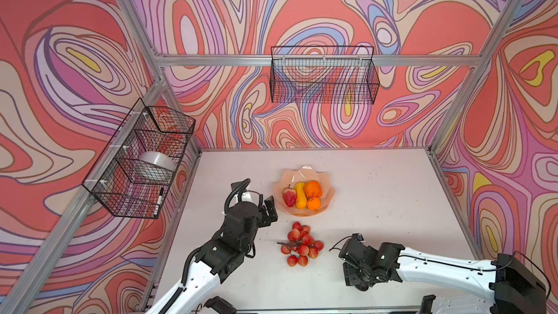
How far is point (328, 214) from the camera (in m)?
0.994
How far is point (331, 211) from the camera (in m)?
1.016
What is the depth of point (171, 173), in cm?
73.3
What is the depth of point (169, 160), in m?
0.760
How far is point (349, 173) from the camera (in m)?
1.142
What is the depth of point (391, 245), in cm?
59.3
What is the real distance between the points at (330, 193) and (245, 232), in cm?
52.0
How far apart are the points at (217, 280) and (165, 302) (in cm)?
9.7
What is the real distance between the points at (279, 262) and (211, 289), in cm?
38.2
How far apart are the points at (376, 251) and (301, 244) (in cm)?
29.7
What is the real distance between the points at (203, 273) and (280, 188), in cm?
56.9
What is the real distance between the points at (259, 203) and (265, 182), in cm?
46.2
